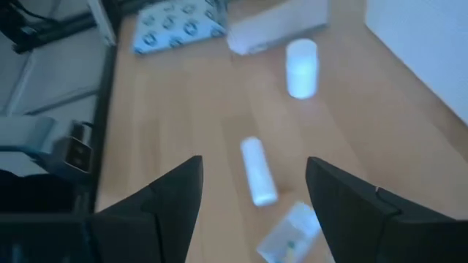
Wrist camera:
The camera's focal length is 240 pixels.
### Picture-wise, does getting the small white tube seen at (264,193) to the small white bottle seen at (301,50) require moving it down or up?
Up.

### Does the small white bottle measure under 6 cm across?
Yes.

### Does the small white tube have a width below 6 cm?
Yes.

